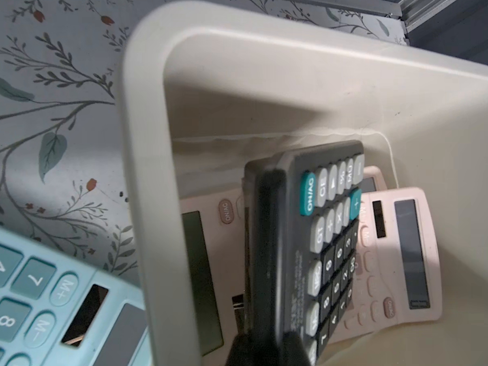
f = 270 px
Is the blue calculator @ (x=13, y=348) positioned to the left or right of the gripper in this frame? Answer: left
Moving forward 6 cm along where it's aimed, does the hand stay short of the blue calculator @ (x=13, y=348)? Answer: No.
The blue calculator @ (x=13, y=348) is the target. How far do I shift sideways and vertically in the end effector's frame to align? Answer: Left by 13.2 cm; down by 4.6 cm.
